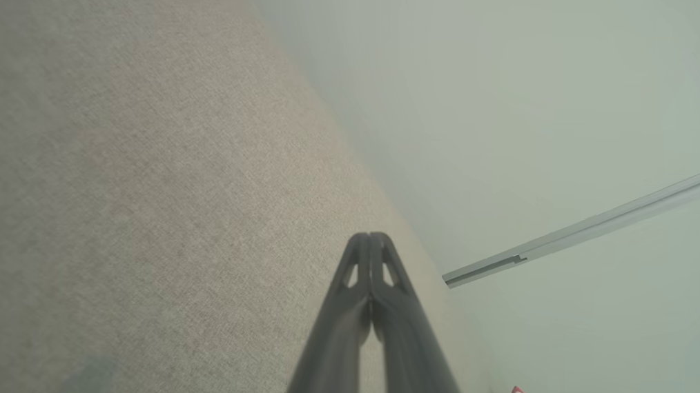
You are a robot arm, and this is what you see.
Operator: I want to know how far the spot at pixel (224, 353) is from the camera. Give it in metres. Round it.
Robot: 0.18
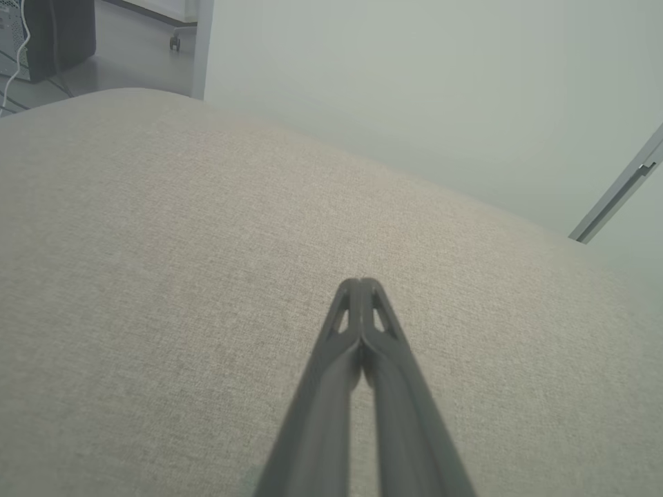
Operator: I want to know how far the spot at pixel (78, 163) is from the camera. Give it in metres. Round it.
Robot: 0.28
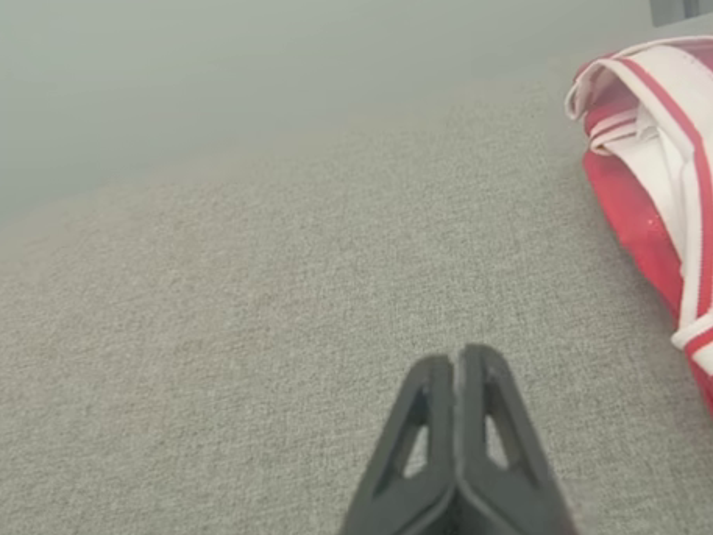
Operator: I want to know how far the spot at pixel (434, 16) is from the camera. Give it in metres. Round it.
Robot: 0.69
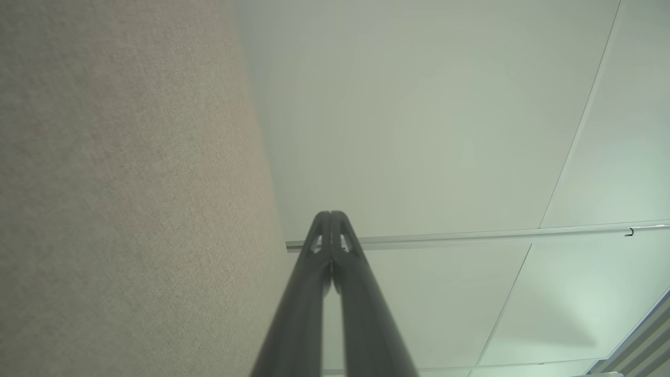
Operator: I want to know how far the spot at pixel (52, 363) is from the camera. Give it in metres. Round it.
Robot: 0.12
